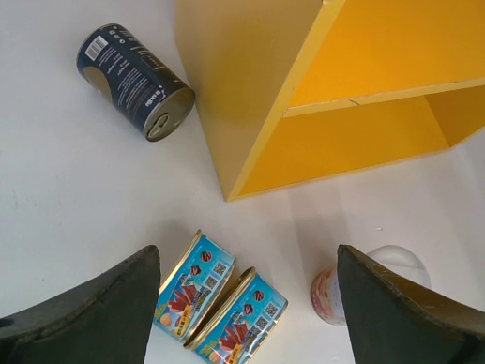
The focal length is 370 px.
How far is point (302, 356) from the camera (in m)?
0.39
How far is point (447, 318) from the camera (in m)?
0.08
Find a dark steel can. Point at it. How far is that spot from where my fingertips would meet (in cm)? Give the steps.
Where the fingertips would meet: at (247, 256), depth ≈ 14.9 cm
Dark steel can: at (135, 81), depth ≈ 36.7 cm
Forward = object depth − fingertip depth = 36.7 − 14.9 = 21.8 cm
Right of the fingertips ≈ -11.7 cm
Down from the fingertips ≈ -15.0 cm
Total distance = √(forward² + right² + down²) = √(21.8² + (-11.7)² + (-15.0)²) = 28.9 cm
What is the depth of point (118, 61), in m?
0.37
